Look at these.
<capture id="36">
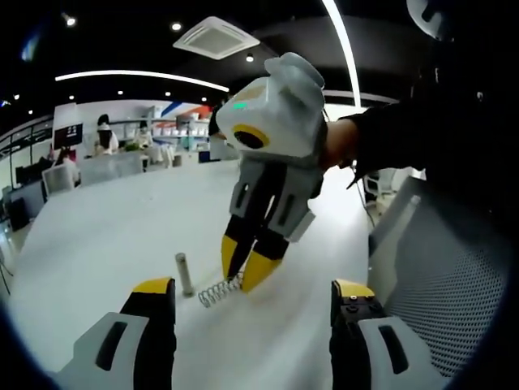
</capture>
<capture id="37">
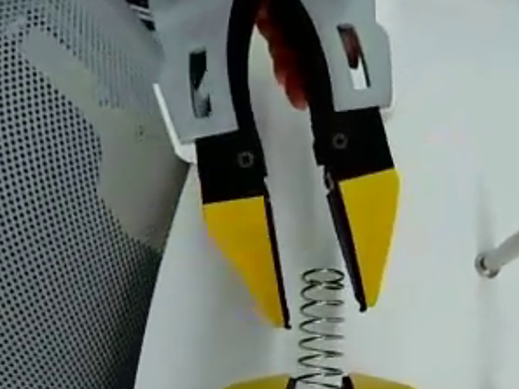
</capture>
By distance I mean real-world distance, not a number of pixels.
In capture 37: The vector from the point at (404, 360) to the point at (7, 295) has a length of 0.7 ft.
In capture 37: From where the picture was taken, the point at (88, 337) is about 0.6 ft away.
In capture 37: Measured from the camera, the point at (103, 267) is 0.7 ft away.
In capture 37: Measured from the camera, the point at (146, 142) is 0.8 ft away.
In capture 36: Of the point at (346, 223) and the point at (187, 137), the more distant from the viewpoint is the point at (187, 137).
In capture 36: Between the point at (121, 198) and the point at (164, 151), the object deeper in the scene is the point at (164, 151).
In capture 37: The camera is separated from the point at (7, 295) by 0.5 ft.
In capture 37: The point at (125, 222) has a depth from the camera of 0.8 ft.
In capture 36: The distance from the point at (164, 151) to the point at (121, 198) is 7.9 ft.
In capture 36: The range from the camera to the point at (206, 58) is 8.1 ft.
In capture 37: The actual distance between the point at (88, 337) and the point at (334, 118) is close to 0.6 ft.
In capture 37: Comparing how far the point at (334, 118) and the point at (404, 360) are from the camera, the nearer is the point at (334, 118).
